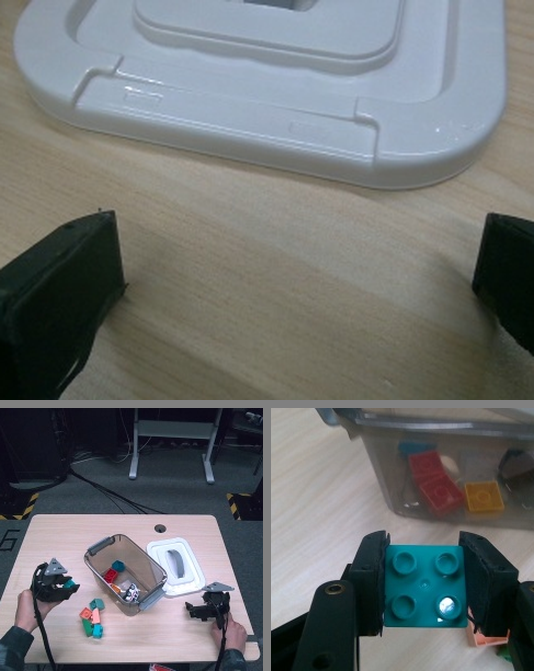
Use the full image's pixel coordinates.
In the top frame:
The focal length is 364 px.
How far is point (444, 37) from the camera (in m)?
0.132
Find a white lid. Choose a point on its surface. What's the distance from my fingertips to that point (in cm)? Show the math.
Where the fingertips would meet: at (293, 221), depth ~ 11.2 cm
White lid: at (279, 82), depth ~ 12.3 cm
Ahead = object depth - fingertip depth = 12.3 - 11.2 = 1.1 cm
Right of the fingertips ~ -0.4 cm
Down from the fingertips ~ -4.6 cm
Total distance = sqrt(ahead**2 + right**2 + down**2) = sqrt(1.1**2 + (-0.4)**2 + (-4.6)**2) = 4.7 cm
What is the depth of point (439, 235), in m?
0.104
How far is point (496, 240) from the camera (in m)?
0.075
